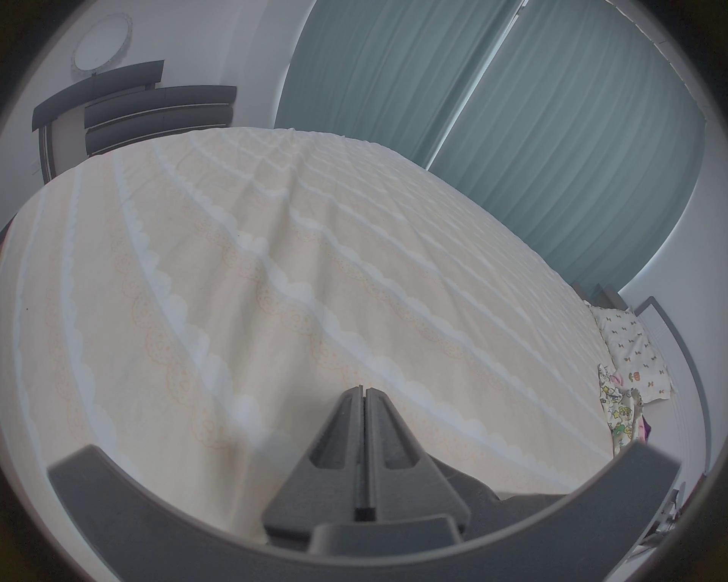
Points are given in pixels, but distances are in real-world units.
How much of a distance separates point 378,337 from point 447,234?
28.7 centimetres

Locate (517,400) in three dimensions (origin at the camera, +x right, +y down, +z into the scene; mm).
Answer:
(157, 112, 152)

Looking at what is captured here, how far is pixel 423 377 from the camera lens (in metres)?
0.14

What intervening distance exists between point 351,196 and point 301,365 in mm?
266

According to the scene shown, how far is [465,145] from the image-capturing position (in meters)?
1.00

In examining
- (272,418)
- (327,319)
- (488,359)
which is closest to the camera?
(272,418)

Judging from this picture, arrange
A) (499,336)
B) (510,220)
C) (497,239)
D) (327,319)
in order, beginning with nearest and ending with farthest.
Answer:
(327,319) → (499,336) → (497,239) → (510,220)

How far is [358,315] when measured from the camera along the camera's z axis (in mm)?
149

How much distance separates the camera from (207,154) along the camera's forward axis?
0.24 m

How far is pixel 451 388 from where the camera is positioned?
0.451ft

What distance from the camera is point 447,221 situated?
40.5 cm

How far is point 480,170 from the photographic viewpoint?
1035 millimetres

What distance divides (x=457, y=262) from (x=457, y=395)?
20.7 cm

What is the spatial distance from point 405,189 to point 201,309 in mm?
482

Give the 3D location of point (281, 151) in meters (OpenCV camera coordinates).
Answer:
(-0.166, -0.285, 0.334)

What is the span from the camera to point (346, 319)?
0.14m

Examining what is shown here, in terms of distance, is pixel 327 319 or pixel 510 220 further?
pixel 510 220

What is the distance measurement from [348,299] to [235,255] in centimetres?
9.7

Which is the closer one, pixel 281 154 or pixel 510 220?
pixel 281 154

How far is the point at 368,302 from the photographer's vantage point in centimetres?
16.1

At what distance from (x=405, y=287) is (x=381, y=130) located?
1.52 metres

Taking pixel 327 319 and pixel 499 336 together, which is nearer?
pixel 327 319

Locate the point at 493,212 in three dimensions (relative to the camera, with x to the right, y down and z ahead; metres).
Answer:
(0.890, -0.536, 1.134)
